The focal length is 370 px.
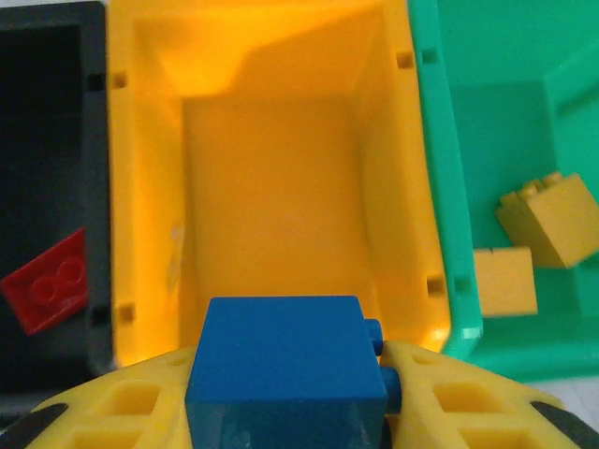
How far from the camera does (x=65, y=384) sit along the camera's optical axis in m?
0.184

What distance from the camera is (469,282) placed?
5.28 inches

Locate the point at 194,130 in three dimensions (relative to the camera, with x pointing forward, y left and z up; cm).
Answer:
(21.5, 5.9, 5.6)

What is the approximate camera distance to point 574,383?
20.9cm

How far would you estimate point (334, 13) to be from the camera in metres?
0.151

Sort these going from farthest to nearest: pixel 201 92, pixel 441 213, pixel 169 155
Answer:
pixel 201 92 → pixel 169 155 → pixel 441 213

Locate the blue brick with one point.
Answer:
[285, 375]

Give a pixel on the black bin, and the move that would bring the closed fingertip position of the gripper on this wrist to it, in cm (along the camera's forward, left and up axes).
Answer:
[47,140], offset (12.3, 14.8, 8.6)

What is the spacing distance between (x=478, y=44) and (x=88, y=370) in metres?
0.268

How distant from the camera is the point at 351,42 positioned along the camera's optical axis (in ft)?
0.556

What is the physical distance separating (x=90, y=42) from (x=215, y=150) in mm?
85

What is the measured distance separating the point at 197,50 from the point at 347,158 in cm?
9.9

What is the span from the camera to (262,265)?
21.0 centimetres

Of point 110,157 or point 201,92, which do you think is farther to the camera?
point 201,92

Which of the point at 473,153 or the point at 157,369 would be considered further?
the point at 473,153

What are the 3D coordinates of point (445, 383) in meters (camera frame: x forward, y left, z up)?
(0.069, -0.029, -0.030)

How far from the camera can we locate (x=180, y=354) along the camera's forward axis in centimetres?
8.3

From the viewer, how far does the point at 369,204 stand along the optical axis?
19.8 centimetres

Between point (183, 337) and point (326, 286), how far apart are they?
81 millimetres

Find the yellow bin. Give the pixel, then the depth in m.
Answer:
(282, 187), 0.214 m
